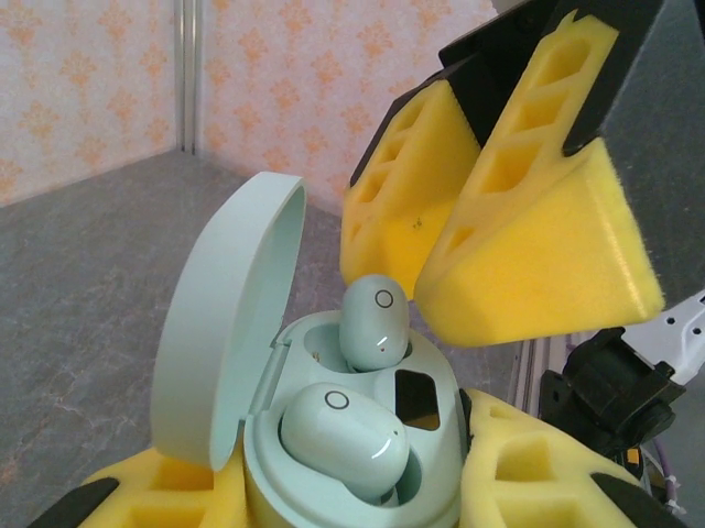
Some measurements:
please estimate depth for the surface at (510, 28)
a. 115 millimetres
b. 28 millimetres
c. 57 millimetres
a
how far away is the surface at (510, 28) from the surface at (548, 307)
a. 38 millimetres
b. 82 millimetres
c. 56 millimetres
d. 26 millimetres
b
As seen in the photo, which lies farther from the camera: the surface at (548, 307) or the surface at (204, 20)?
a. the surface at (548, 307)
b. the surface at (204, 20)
b
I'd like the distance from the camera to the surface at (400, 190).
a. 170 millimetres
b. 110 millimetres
b
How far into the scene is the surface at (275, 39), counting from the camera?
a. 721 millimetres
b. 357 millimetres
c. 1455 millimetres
a
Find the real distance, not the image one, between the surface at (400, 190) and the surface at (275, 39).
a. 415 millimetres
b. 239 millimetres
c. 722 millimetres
c
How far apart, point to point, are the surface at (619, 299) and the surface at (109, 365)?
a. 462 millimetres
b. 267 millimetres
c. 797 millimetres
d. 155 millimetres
a
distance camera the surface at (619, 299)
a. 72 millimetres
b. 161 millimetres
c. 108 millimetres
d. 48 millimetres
a
